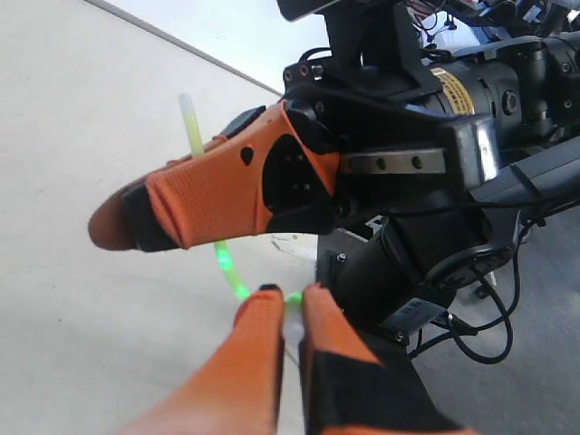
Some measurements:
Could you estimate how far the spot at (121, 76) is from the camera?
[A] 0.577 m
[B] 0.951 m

A

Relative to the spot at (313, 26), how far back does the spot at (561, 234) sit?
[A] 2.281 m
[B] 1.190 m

B

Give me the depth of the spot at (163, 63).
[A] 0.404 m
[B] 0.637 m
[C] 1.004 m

B

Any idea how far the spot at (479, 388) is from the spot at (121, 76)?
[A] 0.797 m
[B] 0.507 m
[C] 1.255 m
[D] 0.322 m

C

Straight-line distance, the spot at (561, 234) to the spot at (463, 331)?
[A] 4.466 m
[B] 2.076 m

B

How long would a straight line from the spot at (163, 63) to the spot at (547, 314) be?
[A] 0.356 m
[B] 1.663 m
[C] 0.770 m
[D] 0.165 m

B

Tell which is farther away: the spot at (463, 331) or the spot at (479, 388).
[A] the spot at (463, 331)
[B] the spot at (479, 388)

B

